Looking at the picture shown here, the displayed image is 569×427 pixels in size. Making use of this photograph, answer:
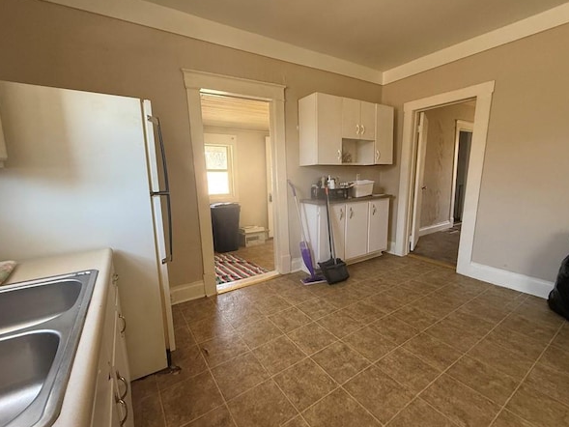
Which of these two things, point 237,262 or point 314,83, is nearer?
point 314,83

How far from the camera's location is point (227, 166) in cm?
516

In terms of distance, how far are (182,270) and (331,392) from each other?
69.6 inches

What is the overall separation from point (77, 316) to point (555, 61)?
3.80m

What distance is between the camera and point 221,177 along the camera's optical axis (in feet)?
16.9

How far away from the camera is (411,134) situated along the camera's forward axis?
3.50 meters

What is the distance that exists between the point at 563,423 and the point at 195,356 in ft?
6.94

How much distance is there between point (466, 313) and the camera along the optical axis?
2231 mm

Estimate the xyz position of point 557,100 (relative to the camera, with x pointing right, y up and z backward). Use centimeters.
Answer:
(246, 101, -231)

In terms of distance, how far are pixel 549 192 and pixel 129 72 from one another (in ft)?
12.8

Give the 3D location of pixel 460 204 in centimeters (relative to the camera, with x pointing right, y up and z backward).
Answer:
(403, 21, -586)

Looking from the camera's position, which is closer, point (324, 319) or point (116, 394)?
point (116, 394)

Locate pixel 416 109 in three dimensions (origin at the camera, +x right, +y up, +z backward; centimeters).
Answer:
(174, 136, -339)

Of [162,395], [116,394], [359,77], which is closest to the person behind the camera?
[116,394]

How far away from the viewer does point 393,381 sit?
154cm

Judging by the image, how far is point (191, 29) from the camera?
2369mm

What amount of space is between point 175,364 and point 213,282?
1030 mm

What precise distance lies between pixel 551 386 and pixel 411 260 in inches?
84.9

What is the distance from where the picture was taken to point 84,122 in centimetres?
132

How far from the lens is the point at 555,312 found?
219cm

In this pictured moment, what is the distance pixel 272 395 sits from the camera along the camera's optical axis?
147cm

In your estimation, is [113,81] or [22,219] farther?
[113,81]

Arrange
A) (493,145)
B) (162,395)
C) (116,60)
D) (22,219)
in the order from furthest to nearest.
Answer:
(493,145)
(116,60)
(162,395)
(22,219)
